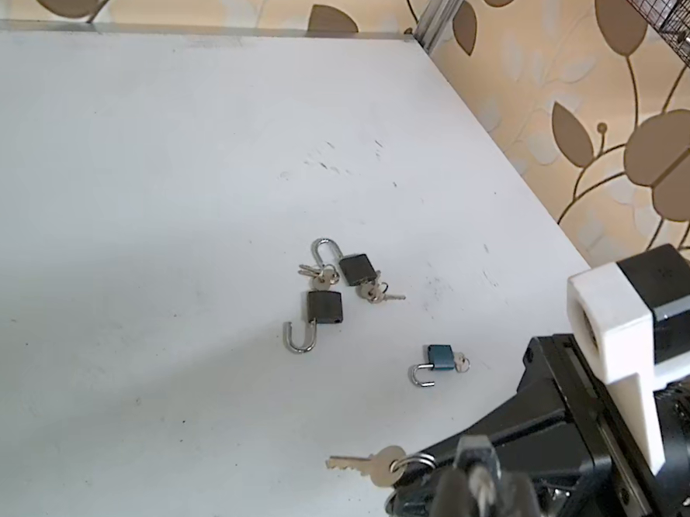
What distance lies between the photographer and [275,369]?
1.607ft

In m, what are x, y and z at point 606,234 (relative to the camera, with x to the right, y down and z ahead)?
(0.418, -0.033, 0.761)

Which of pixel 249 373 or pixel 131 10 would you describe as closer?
pixel 249 373

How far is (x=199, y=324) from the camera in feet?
1.612

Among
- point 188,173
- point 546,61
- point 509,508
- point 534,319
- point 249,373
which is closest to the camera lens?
point 509,508

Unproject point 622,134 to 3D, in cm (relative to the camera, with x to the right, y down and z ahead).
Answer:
(41.5, -17.4, 69.6)

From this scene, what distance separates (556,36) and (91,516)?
760 millimetres

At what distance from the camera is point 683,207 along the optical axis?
650 mm

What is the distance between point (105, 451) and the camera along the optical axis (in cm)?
42.3

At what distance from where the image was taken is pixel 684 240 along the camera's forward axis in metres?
0.660

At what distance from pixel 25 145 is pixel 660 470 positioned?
0.547 meters

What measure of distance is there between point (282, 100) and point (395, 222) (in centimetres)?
20.4

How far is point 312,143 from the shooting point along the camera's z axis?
2.161ft

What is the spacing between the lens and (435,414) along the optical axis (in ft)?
1.675

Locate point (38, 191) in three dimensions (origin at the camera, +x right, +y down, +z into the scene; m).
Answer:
(-0.242, -0.055, 0.515)

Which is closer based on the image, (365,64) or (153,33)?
(153,33)

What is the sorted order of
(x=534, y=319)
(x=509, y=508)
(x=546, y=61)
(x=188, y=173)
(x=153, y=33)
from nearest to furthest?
1. (x=509, y=508)
2. (x=188, y=173)
3. (x=534, y=319)
4. (x=153, y=33)
5. (x=546, y=61)

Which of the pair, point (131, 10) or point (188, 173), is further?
point (131, 10)

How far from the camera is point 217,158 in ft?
1.959

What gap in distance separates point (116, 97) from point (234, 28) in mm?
223

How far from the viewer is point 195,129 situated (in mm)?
609

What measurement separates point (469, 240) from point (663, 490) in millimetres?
480

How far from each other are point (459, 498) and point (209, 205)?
50.5 cm
